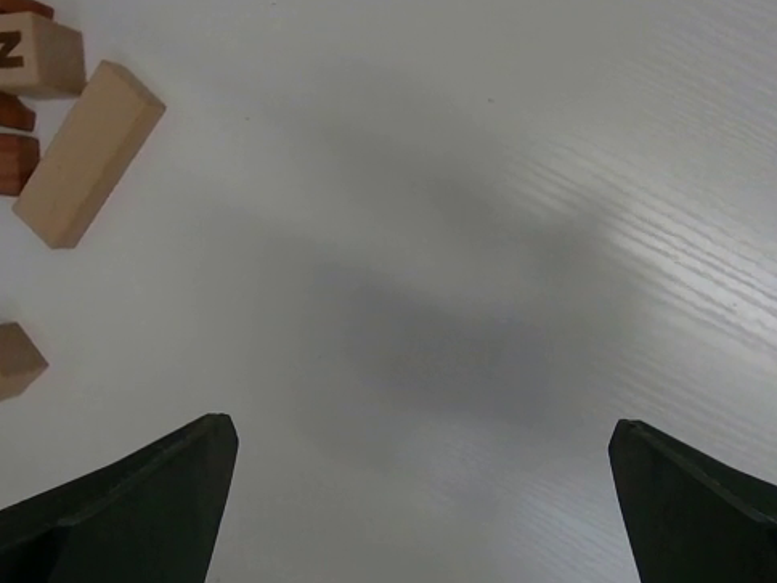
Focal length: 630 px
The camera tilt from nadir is 17°.
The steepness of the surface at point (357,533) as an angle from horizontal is 0°.
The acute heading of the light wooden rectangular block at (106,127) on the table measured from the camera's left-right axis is 49°.
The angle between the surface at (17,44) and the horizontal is 0°.
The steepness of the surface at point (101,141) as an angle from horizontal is 3°.
